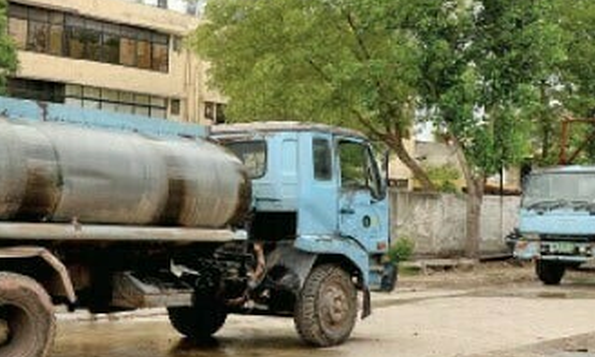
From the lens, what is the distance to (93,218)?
404 inches

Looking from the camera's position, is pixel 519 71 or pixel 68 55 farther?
pixel 68 55

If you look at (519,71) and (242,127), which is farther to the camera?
(519,71)

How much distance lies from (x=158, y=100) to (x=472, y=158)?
994 inches

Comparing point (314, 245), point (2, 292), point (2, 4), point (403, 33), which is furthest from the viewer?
point (2, 4)

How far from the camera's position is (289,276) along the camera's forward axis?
1228 cm

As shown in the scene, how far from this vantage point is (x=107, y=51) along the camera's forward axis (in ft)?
153

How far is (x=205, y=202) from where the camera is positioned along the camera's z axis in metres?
11.3

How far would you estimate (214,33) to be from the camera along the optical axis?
31154 mm

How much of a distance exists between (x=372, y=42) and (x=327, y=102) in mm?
2223

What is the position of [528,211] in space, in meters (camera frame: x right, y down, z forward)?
(4.91, 0.69, 22.84)

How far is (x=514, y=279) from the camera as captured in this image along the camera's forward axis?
25.3 metres

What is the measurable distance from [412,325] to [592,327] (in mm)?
2523

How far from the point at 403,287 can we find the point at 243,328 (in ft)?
28.6

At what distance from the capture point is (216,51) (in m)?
31.1

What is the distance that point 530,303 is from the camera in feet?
62.7

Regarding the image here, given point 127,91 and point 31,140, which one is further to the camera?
point 127,91

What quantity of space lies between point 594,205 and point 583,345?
30.7 feet

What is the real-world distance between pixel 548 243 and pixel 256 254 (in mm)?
11746

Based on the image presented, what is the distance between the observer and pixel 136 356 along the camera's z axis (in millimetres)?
11932

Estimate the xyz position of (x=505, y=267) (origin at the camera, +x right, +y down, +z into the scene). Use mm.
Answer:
(5683, 2426, 29500)

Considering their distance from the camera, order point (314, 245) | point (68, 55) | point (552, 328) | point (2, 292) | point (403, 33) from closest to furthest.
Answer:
point (2, 292), point (314, 245), point (552, 328), point (403, 33), point (68, 55)

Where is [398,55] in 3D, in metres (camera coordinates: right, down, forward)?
(2.52, -3.08, 26.83)
